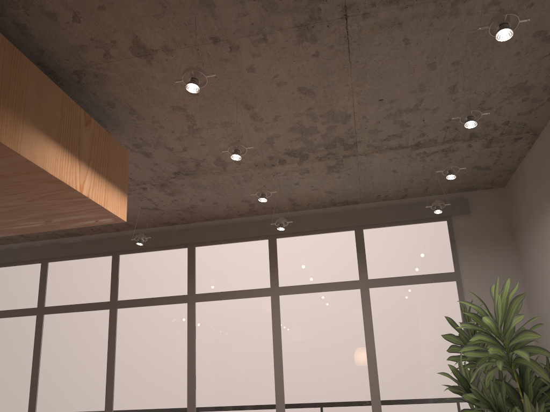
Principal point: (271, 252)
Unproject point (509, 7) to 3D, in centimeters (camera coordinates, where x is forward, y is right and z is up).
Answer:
(268, 135, 138)

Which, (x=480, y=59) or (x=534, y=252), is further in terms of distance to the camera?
(x=534, y=252)

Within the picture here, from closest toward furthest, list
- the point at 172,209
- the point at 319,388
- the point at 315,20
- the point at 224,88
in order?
the point at 315,20
the point at 224,88
the point at 319,388
the point at 172,209

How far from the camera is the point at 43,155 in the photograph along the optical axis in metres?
2.65

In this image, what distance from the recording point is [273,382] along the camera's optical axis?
5.23 metres

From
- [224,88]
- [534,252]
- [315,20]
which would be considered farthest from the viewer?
[534,252]

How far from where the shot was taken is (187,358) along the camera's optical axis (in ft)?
18.1

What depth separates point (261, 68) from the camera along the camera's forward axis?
3098 mm

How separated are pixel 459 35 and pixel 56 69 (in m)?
2.51

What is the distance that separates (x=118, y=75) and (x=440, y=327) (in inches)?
154

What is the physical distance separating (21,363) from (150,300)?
1.84 meters

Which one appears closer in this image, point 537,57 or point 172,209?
point 537,57

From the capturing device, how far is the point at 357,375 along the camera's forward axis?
5.06 meters

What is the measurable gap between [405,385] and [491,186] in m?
2.36

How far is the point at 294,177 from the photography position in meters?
4.76

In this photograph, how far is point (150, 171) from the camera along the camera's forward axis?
4.48 metres

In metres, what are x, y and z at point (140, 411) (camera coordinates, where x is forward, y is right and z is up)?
(5.45, -1.50, -1.83)

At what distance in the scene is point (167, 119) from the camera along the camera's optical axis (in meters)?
3.63

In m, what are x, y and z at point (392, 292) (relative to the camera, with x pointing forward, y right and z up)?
(5.21, 1.33, -0.45)

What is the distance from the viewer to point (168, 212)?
553cm

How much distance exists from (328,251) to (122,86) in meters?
3.03

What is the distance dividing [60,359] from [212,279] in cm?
214

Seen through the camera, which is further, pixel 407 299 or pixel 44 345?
pixel 44 345
